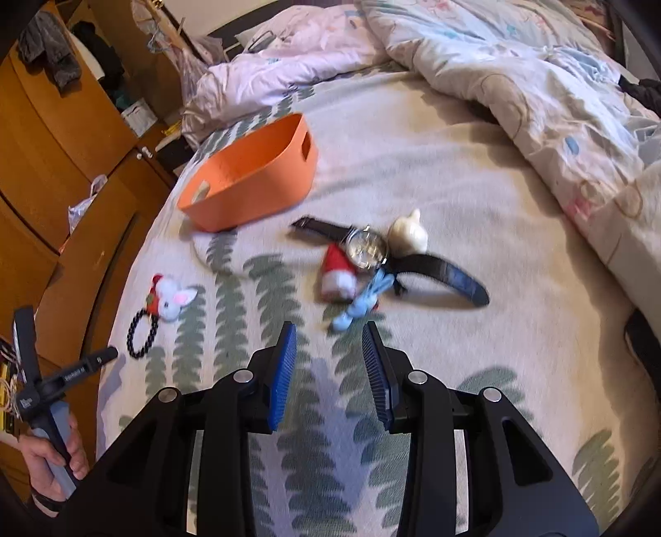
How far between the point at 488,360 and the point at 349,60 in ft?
2.47

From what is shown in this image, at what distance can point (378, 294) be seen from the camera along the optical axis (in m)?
0.18

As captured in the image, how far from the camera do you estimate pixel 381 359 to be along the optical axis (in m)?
0.09

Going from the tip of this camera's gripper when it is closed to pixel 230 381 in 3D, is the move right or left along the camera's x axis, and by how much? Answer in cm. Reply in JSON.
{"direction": "left", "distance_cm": 3.0}

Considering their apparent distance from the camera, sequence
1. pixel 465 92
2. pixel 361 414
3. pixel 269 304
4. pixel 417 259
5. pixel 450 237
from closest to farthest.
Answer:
pixel 361 414 < pixel 417 259 < pixel 450 237 < pixel 269 304 < pixel 465 92

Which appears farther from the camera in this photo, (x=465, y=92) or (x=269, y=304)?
(x=465, y=92)

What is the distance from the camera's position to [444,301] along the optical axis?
6.86 inches

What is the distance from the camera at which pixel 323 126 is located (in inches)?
16.02

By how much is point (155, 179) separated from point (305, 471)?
5.359 ft

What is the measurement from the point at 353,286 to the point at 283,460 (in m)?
0.14

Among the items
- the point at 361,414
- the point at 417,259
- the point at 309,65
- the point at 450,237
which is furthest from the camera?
the point at 309,65

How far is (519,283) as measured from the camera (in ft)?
0.50

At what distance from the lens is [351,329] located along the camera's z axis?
18.2 centimetres

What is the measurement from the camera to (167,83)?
40.82 inches

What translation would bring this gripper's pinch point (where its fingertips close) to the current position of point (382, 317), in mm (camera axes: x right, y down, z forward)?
(40, 2, 52)

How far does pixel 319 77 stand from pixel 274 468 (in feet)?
2.58

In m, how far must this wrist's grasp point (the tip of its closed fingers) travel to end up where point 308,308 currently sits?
0.08

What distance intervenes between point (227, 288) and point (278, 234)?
3.25 inches

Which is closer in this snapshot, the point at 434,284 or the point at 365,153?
the point at 434,284

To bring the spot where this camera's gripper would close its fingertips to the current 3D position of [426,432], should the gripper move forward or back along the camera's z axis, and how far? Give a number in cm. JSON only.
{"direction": "back", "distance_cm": 7.6}

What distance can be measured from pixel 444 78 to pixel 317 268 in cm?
38.6

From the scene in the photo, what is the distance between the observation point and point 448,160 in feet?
0.81

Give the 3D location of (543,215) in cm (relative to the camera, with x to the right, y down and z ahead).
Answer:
(19.9, -4.5, 16.9)

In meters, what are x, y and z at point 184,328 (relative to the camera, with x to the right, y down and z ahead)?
(-0.166, 0.074, 0.260)

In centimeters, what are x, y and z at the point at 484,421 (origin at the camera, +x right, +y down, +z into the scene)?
(4.7, 4.6, 5.5)

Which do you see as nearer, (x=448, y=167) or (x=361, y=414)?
(x=361, y=414)

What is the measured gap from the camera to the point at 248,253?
0.27m
